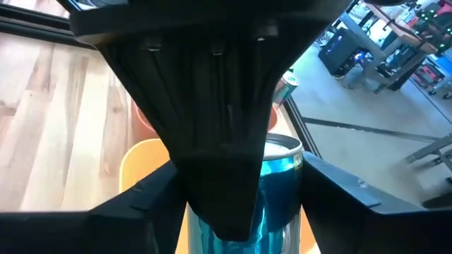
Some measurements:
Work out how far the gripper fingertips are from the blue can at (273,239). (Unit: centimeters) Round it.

3 cm

